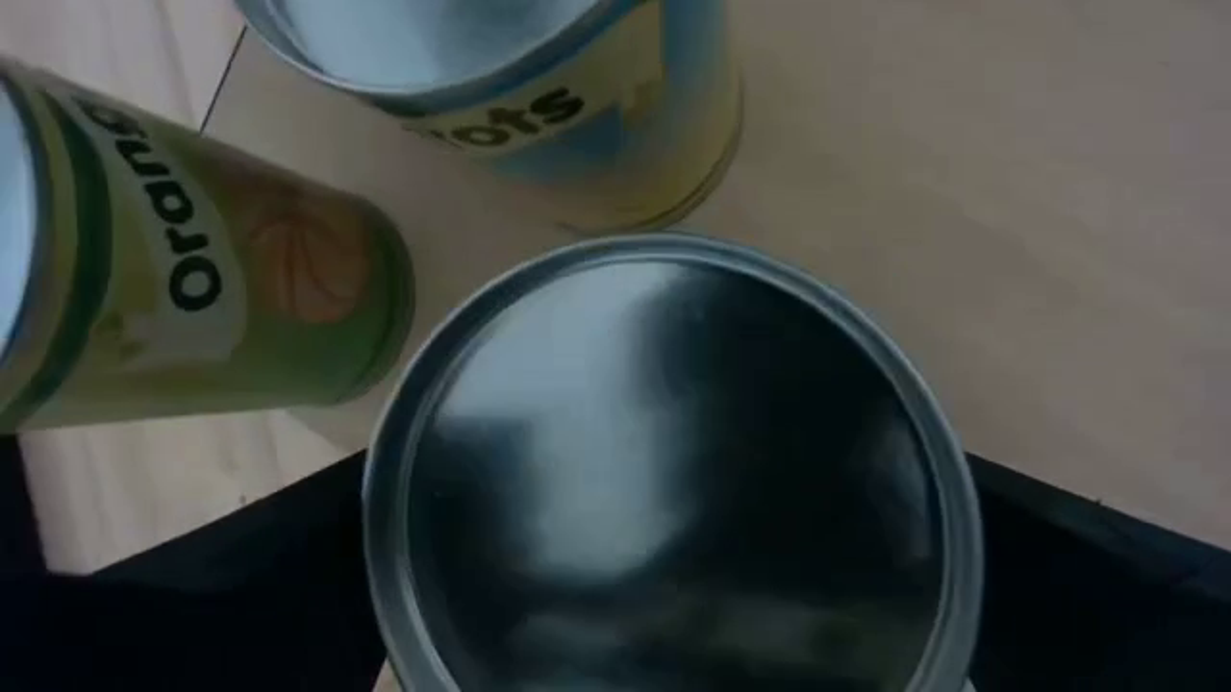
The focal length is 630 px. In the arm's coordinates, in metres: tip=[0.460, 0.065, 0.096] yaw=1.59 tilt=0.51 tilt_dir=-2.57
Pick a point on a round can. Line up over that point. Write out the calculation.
Round can: pixel (674, 502)
Going straight down, the gripper lands at: (677, 461)
Gap right in the image ≈ 0.006 m
Gap up in the image ≈ -0.002 m
Image right, in the arm's axes = (cos(yaw), sin(yaw)) = (cos(1.59), sin(1.59)) = (-0.019, 1.000)
Image up, in the arm's axes = (-sin(yaw), cos(yaw)) = (-1.000, -0.019)
Move = gap right × image right + gap up × image up = 0.006 × (-0.019, 1.000) + (-0.002) × (-1.000, -0.019) = (0.002, 0.006) m
New position = tip + move = (0.460, 0.065) + (0.002, 0.006) = (0.462, 0.071) m
Distance to move = √(0.002² + 0.006²) = 0.006 m
Lined up before the move (within 0.02 m)? 0.006 < 0.02, so yes
